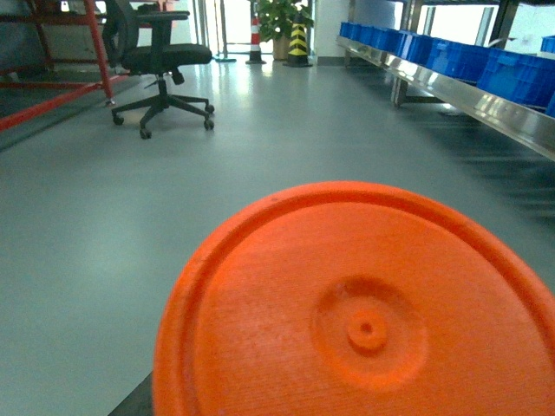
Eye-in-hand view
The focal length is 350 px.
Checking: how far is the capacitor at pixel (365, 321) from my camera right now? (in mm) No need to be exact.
77

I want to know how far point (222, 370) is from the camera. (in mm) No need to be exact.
74

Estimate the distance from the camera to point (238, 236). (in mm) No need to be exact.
91

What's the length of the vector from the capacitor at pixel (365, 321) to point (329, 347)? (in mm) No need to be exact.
10

